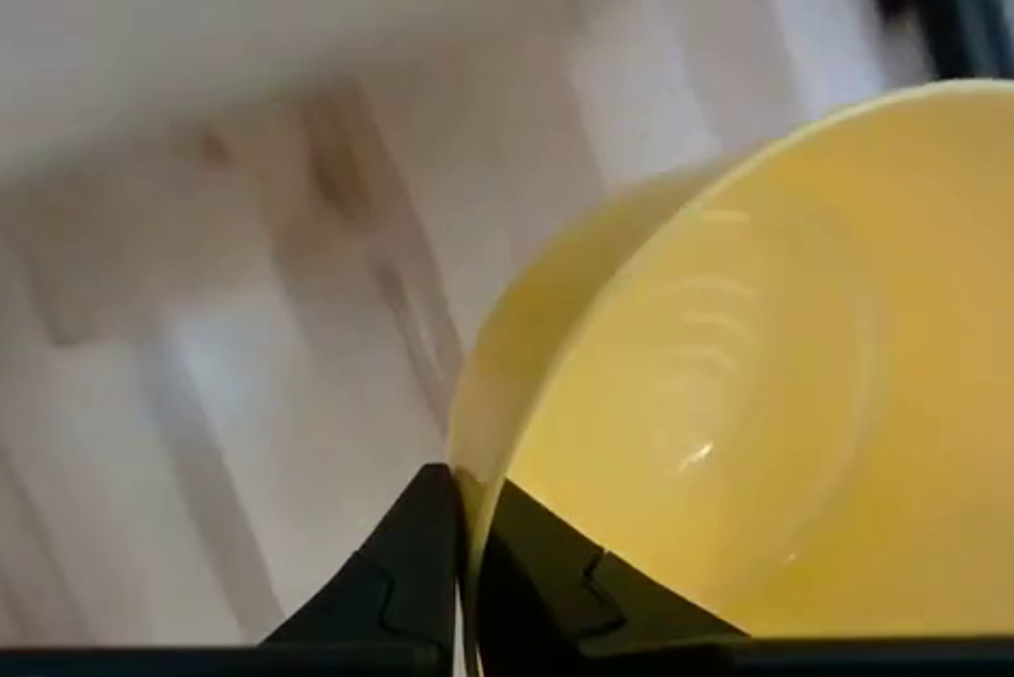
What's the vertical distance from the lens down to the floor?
The camera is at 26.9 centimeters.
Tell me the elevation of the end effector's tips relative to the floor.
The drop is 16.2 centimeters.
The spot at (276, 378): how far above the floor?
It's 0.0 centimeters up.
